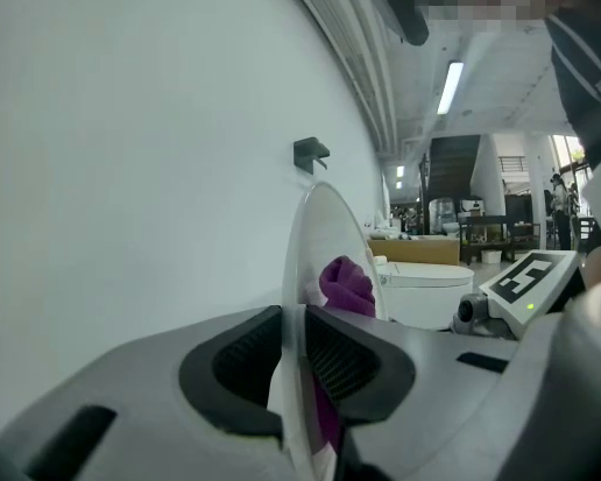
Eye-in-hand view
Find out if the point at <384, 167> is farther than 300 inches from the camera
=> No
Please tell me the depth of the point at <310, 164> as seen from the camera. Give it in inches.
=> I'd say 29.8 inches.
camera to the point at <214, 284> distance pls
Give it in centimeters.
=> I'd estimate 36.3 centimeters.
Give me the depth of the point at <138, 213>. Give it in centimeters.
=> Depth: 22.6 centimeters.
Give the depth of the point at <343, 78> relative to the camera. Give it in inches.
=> It's 59.9 inches away.
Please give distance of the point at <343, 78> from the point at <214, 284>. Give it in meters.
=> Roughly 2.373 meters in a straight line.
